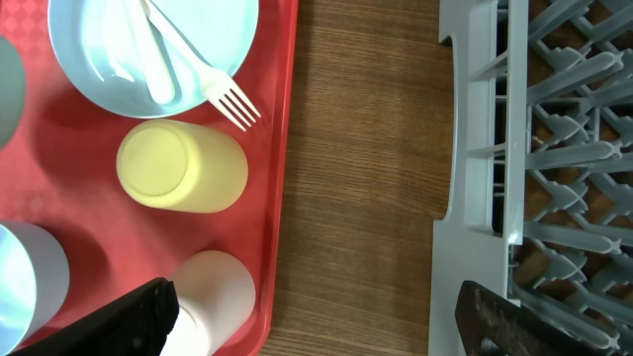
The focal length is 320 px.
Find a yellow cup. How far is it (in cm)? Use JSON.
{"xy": [181, 161], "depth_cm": 19.6}
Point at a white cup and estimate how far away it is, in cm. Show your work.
Pixel: (34, 262)
Edges: (34, 225), (34, 332)
Apparent size = 332 - 225 = 107 px
Real size: about 8.7 cm
Distance from the camera = focal length * real size / apparent size = 320 * 8.7 / 107 = 26.0 cm
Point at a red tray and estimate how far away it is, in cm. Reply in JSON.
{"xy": [129, 241], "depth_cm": 28.6}
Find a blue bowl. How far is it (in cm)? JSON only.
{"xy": [216, 23], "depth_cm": 28.3}
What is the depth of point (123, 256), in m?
0.286
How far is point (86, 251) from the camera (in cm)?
28.8
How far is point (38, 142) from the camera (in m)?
0.294
